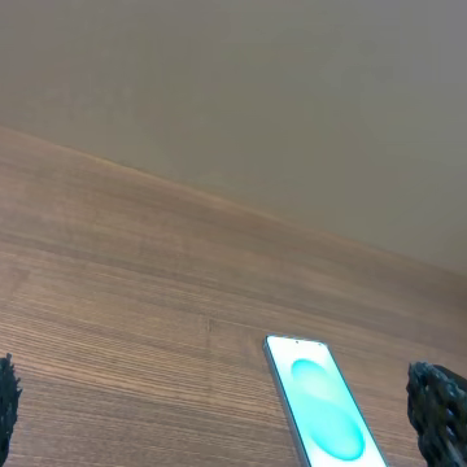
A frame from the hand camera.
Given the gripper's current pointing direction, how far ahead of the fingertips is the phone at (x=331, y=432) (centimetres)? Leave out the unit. 15.6
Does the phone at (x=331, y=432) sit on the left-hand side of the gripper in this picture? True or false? false
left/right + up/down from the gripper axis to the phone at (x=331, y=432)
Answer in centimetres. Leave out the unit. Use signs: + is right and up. (8.7, -21.1)
